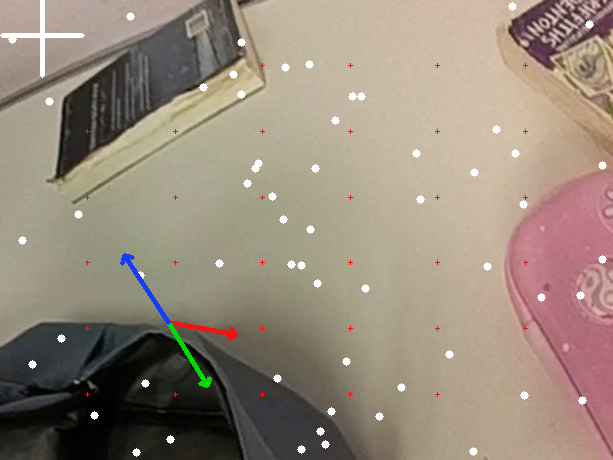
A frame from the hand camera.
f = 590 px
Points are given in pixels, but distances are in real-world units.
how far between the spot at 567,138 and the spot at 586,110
about 2.7 centimeters
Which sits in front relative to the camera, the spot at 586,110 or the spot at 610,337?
the spot at 610,337
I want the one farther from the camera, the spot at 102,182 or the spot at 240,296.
the spot at 102,182
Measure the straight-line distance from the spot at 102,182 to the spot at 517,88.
about 35.2 centimeters
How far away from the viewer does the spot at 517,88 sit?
about 36.4 centimeters
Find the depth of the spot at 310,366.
about 33.9 centimeters
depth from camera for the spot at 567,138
about 33.4 centimeters
